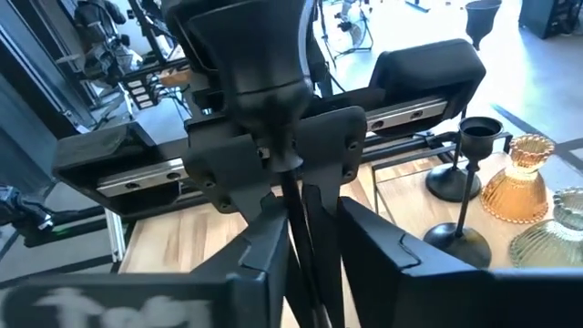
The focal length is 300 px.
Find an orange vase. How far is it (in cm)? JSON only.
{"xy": [513, 196], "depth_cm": 35.2}
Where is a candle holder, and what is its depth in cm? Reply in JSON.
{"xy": [452, 237], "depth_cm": 33.3}
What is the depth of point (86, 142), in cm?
11.2
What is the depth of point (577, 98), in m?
1.924
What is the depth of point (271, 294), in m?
0.061
